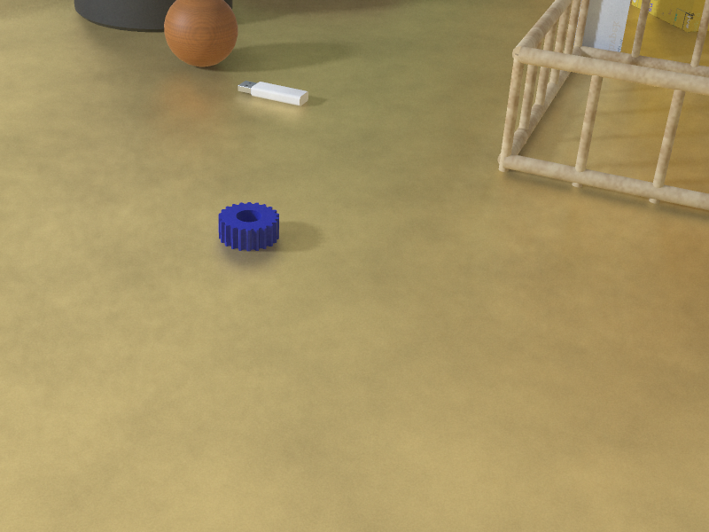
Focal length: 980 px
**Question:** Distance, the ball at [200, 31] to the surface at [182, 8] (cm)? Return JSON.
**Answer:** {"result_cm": 2.3}

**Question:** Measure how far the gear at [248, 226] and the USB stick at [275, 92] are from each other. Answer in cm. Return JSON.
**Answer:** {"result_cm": 21.4}

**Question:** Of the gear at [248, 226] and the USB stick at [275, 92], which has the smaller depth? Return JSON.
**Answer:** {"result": "gear"}

